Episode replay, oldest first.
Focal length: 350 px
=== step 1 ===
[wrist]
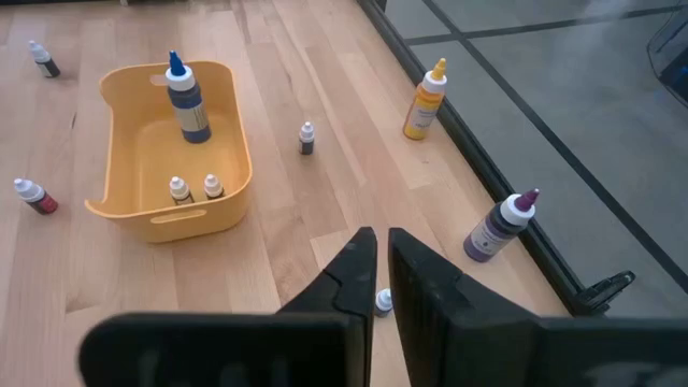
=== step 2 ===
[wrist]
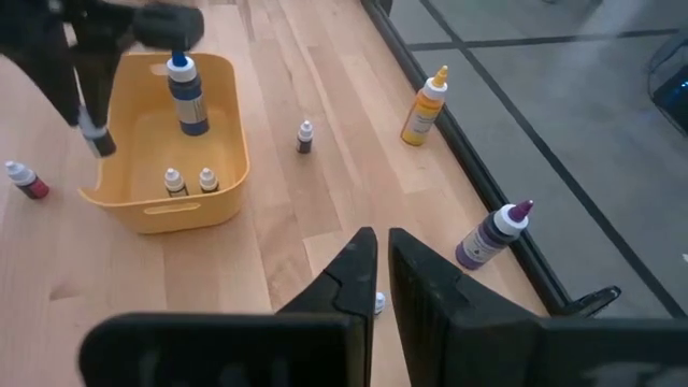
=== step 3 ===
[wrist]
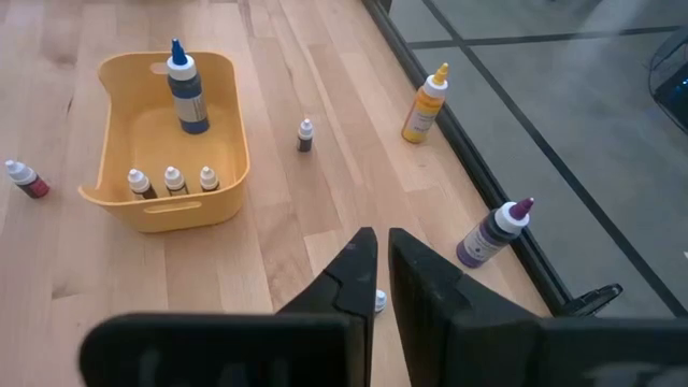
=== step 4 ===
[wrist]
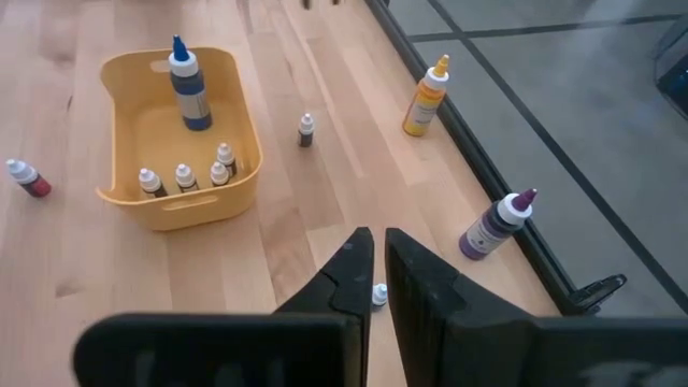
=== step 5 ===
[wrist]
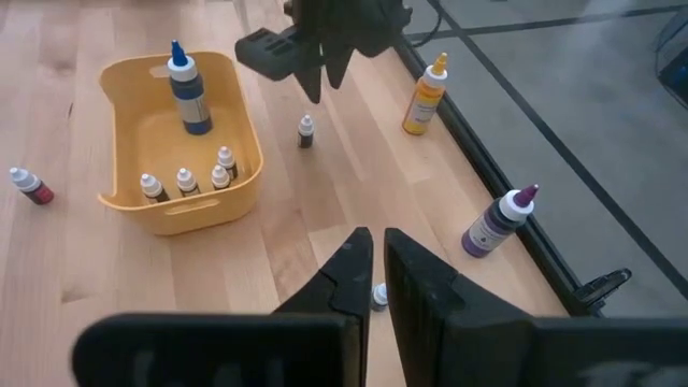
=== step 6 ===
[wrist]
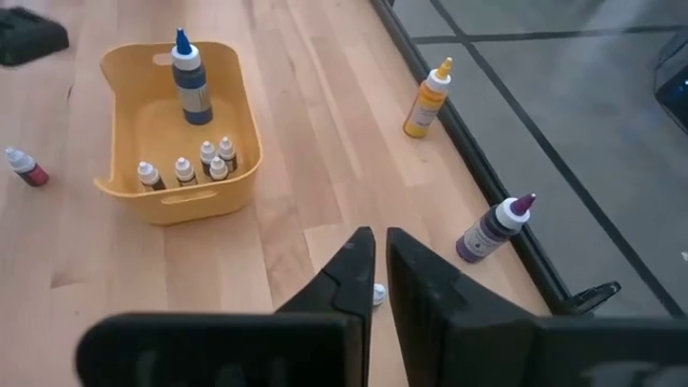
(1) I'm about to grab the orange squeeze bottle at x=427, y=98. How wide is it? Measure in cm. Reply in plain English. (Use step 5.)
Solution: It measures about 3.5cm.
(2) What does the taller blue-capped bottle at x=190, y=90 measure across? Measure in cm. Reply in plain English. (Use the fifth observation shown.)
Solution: Around 3.4cm across.
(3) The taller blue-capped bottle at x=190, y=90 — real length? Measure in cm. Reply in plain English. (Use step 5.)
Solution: I'd put the taller blue-capped bottle at x=190, y=90 at 11.3cm.
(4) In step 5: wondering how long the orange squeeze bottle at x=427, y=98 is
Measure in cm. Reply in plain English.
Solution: Around 11.6cm, longest side.
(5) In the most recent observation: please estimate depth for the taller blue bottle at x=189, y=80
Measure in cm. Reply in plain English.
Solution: Approximately 38.1cm.
